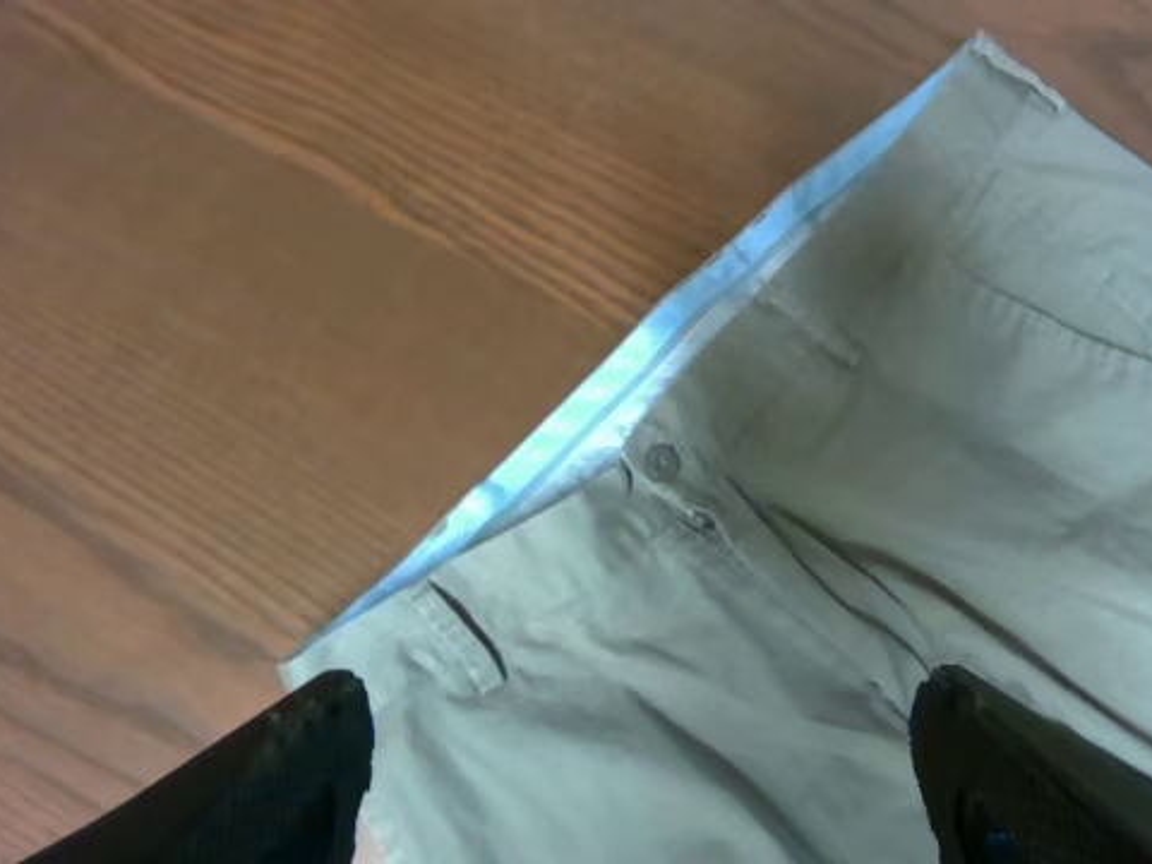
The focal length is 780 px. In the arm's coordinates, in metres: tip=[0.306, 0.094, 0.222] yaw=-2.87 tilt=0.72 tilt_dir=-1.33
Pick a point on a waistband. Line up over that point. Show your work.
Waistband: at (591, 442)
Going straight down, the gripper lands at: (625, 665)
Gap right in the picture ≈ -0.015 m
Gap up in the picture ≈ 0.094 m
Picture right, in the arm's axes = (cos(yaw), sin(yaw)) = (cos(-2.87), sin(-2.87)) = (-0.963, -0.268)
Picture up, in the arm's axes = (-sin(yaw), cos(yaw)) = (0.268, -0.963)
Move = gap right × picture right + gap up × picture up = -0.015 × (-0.963, -0.268) + 0.094 × (0.268, -0.963) = (0.040, -0.087) m
Goal = tip + move = (0.306, 0.094) + (0.040, -0.087) = (0.346, 0.007) m
Distance to move = √(0.040² + (-0.087)²) = 0.096 m
Lined up to begin with (within 0.02 m)? 0.096 ≥ 0.02, so no
